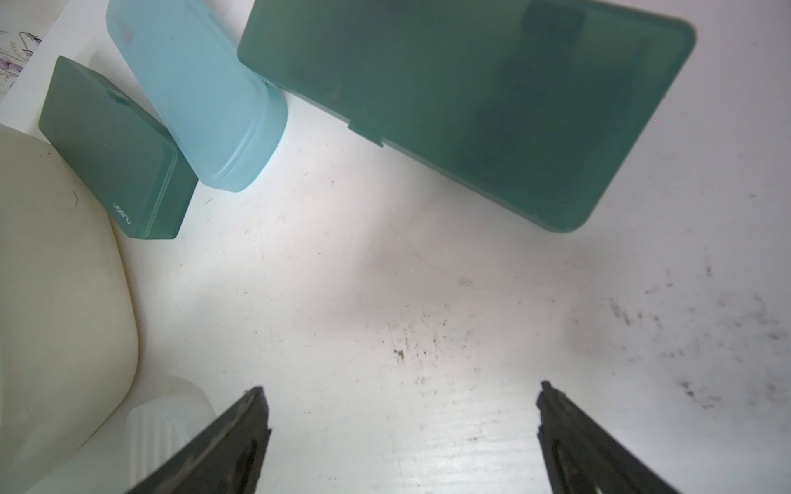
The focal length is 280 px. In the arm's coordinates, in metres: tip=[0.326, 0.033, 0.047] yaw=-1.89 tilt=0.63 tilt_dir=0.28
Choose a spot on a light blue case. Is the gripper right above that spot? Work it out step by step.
Light blue case: at (221, 110)
Spot straight below the gripper: (430, 362)
Gap right in the image: about -0.131 m
Gap up in the image: about 0.132 m
Image right, in the arm's axes = (cos(yaw), sin(yaw)) = (cos(-1.89), sin(-1.89)) = (-0.314, -0.949)
Image up, in the arm's axes = (-sin(yaw), cos(yaw)) = (0.949, -0.314)
Move = gap right * image right + gap up * image up = -0.131 * (-0.314, -0.949) + 0.132 * (0.949, -0.314) = (0.166, 0.083) m
Goal = tip + move = (0.326, 0.033) + (0.166, 0.083) = (0.492, 0.116) m
Length of the move = sqrt(0.166^2 + 0.083^2) = 0.186 m
Lined up (within 0.02 m)? 0.186 >= 0.02, so no
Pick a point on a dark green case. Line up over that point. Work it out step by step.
Dark green case: at (111, 141)
Spot straight below the gripper: (430, 362)
Gap right in the image: about -0.241 m
Gap up in the image: about 0.126 m
Image right, in the arm's axes = (cos(yaw), sin(yaw)) = (cos(-1.89), sin(-1.89)) = (-0.314, -0.949)
Image up, in the arm's axes = (-sin(yaw), cos(yaw)) = (0.949, -0.314)
Move = gap right * image right + gap up * image up = -0.241 * (-0.314, -0.949) + 0.126 * (0.949, -0.314) = (0.195, 0.189) m
Goal = tip + move = (0.326, 0.033) + (0.195, 0.189) = (0.521, 0.222) m
Length of the move = sqrt(0.195^2 + 0.189^2) = 0.272 m
Already lined up (within 0.02 m)? 0.272 >= 0.02, so no
